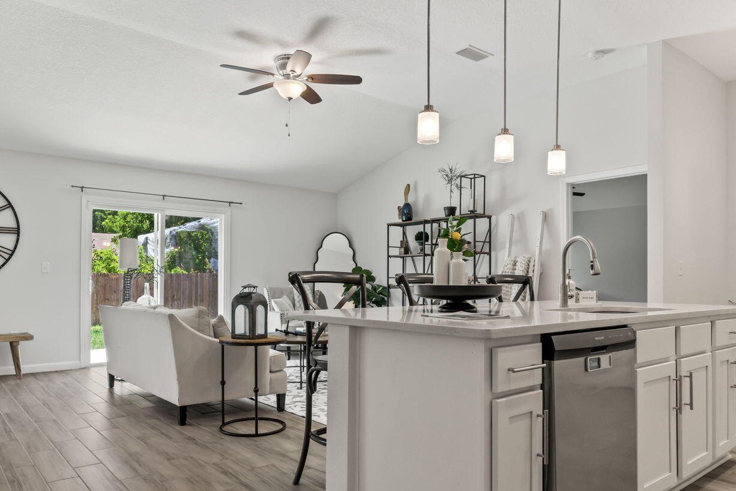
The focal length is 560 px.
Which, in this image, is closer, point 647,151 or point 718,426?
point 718,426

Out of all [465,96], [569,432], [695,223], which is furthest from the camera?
[465,96]

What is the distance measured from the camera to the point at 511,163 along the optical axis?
661cm

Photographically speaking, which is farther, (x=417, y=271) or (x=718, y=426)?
(x=417, y=271)

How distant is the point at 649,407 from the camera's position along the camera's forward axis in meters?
2.31

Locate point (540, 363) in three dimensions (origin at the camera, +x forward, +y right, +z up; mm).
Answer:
(1827, 563, -392)

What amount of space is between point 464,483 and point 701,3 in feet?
13.3

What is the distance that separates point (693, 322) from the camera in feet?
8.73

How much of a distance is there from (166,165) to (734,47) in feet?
20.1

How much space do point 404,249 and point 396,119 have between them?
1653 millimetres

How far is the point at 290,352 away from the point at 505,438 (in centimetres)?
532

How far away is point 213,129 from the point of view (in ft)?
21.2

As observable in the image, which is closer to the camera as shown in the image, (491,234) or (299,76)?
(299,76)

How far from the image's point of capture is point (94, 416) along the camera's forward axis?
4.02 meters

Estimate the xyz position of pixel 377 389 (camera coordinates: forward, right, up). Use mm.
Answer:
(1990, 32, -529)

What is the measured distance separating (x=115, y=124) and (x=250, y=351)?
329 centimetres

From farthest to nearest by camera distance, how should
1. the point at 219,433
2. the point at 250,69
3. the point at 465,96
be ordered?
1. the point at 465,96
2. the point at 250,69
3. the point at 219,433

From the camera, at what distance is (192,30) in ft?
15.2

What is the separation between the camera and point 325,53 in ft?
16.6

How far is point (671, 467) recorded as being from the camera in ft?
8.06

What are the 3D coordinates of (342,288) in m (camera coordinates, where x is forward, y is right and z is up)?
(8.21, -0.39, -0.66)

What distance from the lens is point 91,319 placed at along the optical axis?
21.4ft

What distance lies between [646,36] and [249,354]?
410 centimetres
